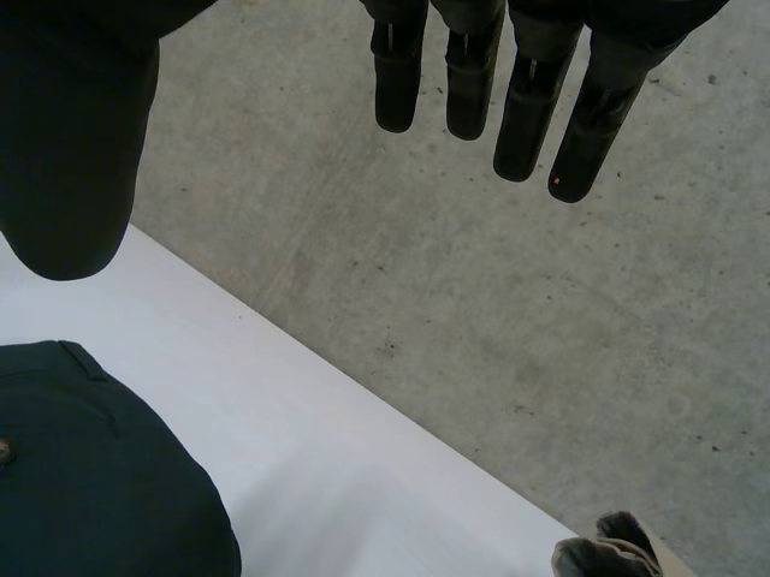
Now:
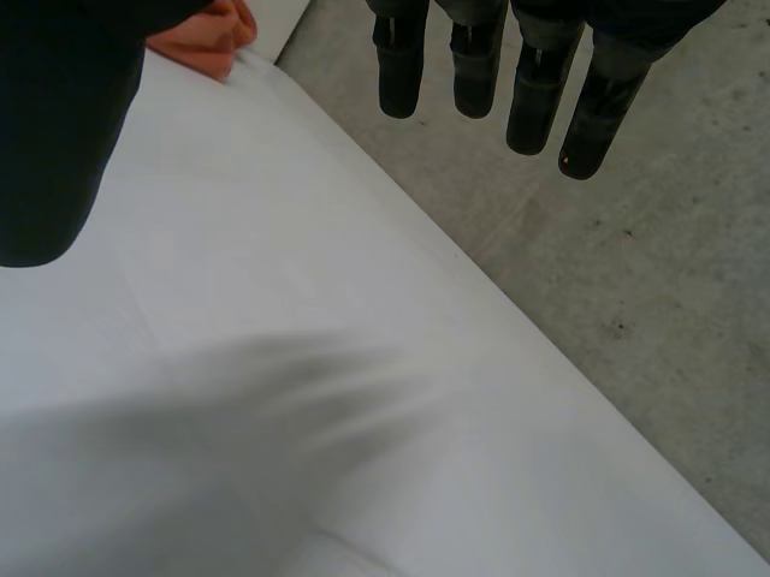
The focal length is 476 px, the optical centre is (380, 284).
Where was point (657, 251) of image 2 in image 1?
[404, 280]
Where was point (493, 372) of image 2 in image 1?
[274, 443]
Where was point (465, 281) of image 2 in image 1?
[249, 347]
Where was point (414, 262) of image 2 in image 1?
[190, 352]
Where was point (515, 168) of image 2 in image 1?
[278, 224]
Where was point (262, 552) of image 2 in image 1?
out of view
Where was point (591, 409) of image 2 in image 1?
[376, 429]
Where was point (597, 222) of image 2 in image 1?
[355, 263]
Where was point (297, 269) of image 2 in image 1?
hidden
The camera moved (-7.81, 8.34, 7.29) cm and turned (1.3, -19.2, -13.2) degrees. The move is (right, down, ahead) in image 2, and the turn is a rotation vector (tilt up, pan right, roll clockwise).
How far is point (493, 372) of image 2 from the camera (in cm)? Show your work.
In image 1: (274, 443)
Lens distortion: small
With the camera's turn undone = (274, 443) rotated by (-1.3, 19.2, 13.2) degrees = (400, 440)
Shift in x = 400 - 493 = -93 px
Pixels from centre = 400 - 380 = 20 px
Depth = (focal length · move right - pixels from centre · move ahead) / shift = (476 · (-7.81) - 20 · 7.29) / (-93) = (-3717.56 - 145.8) / (-93) = -3863.36 / (-93) = 41.5 cm
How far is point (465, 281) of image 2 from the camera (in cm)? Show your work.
In image 1: (249, 347)
Lens distortion: small
With the camera's turn undone = (249, 347) rotated by (-1.3, 19.2, 13.2) degrees = (399, 343)
Shift in x = 399 - 465 = -66 px
Pixels from centre = 399 - 380 = 19 px
Depth = (focal length · move right - pixels from centre · move ahead) / shift = (476 · (-7.81) - 19 · 7.29) / (-66) = (-3717.56 - 138.51) / (-66) = -3856.07 / (-66) = 58.4 cm
